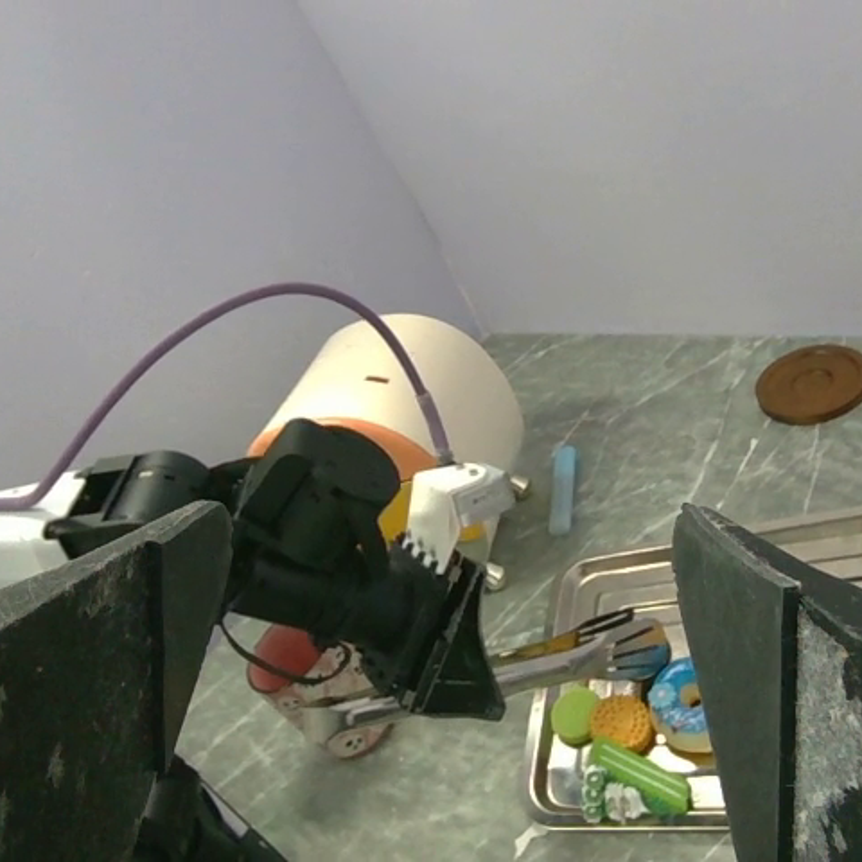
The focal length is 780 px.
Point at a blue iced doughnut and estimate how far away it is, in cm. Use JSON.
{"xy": [674, 699], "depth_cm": 56.5}
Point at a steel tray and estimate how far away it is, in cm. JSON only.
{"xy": [609, 582], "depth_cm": 72.0}
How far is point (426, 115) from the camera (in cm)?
98.2
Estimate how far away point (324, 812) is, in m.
0.676
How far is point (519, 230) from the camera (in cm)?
102.1
